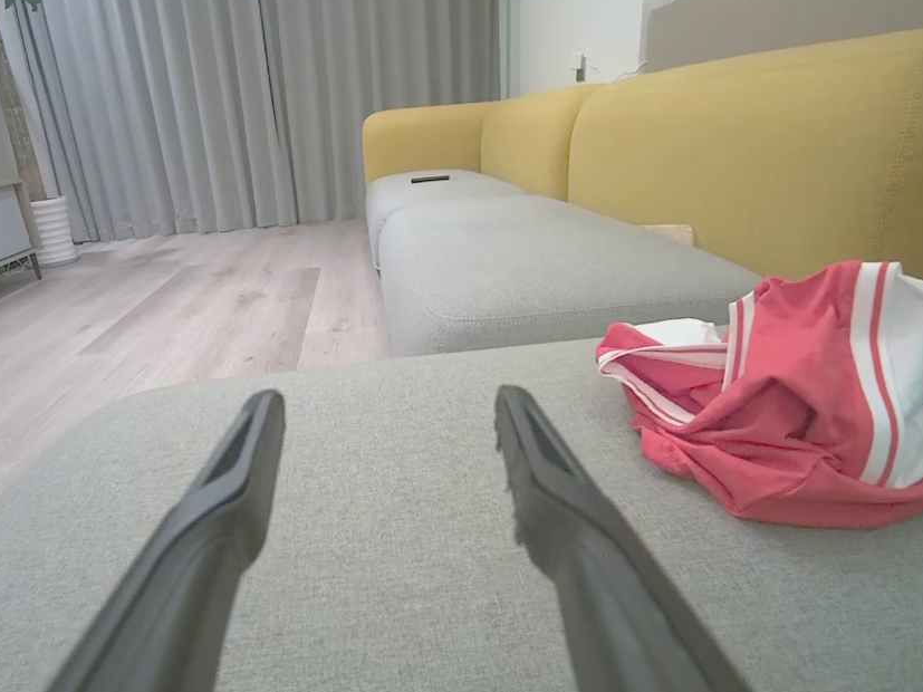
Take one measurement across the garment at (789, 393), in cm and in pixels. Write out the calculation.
Real size ≈ 13.8 cm
Opposite edges: (758, 285), (828, 526)
Apparent size = √((828 − 758)² + (526 − 285)²) = 251 px
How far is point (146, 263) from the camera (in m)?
2.981
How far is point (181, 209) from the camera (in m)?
3.814
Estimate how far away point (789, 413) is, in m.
0.270
